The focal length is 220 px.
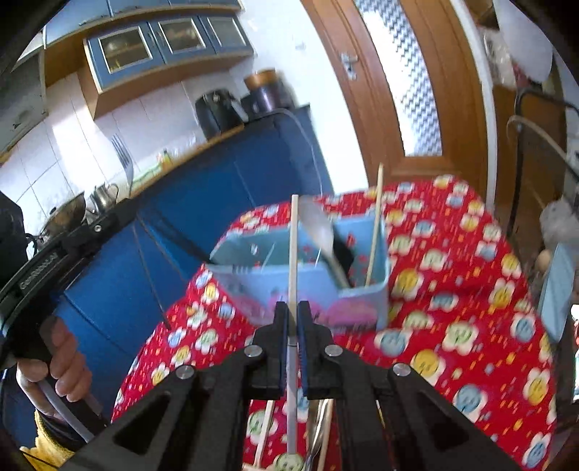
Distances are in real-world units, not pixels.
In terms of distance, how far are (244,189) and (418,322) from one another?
0.917 m

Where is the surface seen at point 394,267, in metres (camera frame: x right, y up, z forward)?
(0.137, -0.021, 0.268)

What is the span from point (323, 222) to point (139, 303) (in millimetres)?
735

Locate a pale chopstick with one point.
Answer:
(294, 253)

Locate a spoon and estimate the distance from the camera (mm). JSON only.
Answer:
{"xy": [320, 232], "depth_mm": 216}

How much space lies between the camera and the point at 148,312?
2.185 ft

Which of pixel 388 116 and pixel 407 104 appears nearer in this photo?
pixel 407 104

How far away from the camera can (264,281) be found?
209mm

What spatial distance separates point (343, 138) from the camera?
4.366ft

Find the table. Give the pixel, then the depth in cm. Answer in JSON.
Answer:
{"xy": [470, 290], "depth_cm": 20.3}

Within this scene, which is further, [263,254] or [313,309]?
[263,254]

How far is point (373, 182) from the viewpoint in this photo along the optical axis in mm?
1417

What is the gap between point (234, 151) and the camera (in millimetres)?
894

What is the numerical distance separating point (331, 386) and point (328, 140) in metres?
1.580

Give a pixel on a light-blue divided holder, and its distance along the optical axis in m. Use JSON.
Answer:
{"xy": [311, 275], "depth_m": 0.184}

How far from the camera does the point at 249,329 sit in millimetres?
285

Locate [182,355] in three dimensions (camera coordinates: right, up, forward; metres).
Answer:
(-0.165, -0.158, 0.283)

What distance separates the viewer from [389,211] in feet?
1.210

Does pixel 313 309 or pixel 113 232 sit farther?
pixel 313 309

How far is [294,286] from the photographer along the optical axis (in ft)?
0.408

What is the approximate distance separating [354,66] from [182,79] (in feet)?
3.552
